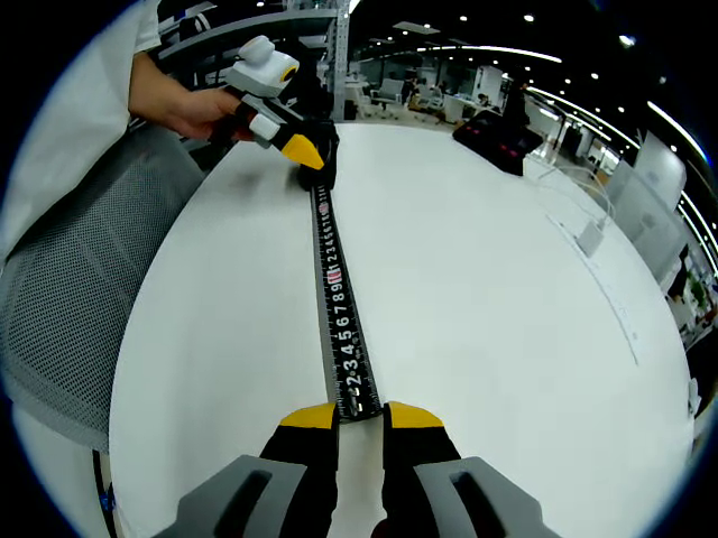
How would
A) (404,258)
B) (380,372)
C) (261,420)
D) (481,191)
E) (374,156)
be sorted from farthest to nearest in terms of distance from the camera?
(374,156) → (481,191) → (404,258) → (380,372) → (261,420)

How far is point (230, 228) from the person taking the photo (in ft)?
0.759

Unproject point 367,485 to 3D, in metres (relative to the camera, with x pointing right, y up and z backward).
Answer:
(0.003, -0.109, -0.094)

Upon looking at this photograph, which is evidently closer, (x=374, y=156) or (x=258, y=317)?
(x=258, y=317)

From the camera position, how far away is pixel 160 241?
23.0 centimetres

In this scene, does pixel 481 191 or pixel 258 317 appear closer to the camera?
pixel 258 317

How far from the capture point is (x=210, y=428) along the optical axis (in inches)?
4.12

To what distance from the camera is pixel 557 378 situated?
134 mm

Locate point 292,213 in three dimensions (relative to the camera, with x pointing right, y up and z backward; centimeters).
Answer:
(-7.9, 8.0, -25.0)

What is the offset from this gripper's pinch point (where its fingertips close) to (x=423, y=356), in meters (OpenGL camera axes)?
(0.037, 0.013, -0.025)

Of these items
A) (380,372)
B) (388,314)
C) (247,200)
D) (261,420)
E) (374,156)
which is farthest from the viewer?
(374,156)

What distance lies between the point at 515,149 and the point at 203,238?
0.608 m

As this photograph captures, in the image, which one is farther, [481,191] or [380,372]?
[481,191]

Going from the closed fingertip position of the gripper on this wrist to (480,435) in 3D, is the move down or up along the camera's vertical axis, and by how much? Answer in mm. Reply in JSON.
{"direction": "down", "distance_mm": 32}

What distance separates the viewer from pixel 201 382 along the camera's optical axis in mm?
123

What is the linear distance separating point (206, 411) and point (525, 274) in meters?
0.304

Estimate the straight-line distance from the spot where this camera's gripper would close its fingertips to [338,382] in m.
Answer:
0.019

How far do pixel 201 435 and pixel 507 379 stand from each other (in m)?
0.209

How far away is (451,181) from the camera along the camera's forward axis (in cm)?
33.8

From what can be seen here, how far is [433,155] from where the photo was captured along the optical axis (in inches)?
16.41

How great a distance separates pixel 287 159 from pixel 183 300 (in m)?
0.305

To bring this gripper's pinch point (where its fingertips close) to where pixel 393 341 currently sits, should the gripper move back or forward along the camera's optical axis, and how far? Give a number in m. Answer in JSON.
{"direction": "forward", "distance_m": 0.034}

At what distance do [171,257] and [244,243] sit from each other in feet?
0.308

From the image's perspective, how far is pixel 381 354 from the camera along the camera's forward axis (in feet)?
0.501

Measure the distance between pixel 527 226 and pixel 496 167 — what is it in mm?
250

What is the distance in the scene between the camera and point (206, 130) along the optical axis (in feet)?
0.698

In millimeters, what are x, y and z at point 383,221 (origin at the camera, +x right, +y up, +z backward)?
(22, 68, -249)
